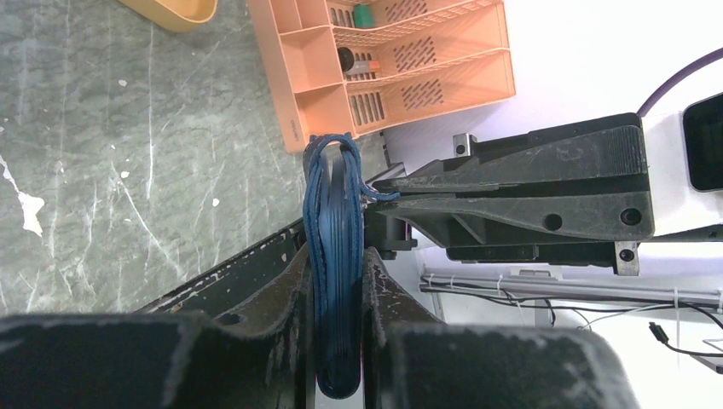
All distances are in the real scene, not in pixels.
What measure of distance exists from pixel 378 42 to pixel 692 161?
64.4 cm

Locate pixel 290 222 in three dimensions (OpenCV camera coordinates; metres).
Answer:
(-0.106, 0.024, 0.559)

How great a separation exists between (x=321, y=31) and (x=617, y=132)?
0.454 metres

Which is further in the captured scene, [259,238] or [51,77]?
[259,238]

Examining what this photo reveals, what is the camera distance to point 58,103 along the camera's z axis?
1.086 ft

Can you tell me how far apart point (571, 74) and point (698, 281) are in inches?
17.16

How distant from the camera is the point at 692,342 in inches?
25.07

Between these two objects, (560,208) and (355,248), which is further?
(560,208)

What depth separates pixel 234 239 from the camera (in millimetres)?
476

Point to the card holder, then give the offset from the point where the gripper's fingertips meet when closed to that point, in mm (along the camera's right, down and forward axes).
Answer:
(335, 213), offset (-3, -15, -18)

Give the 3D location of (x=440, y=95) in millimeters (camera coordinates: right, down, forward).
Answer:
(157, -219, 720)

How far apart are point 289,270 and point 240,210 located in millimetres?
400

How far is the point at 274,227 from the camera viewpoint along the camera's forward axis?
533 millimetres

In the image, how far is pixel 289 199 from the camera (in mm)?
559

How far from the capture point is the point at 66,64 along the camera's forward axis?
1.107 feet

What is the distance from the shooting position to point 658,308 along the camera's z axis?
64.8 centimetres

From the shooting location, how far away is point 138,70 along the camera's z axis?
1.277ft

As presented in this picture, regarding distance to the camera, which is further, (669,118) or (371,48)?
(371,48)
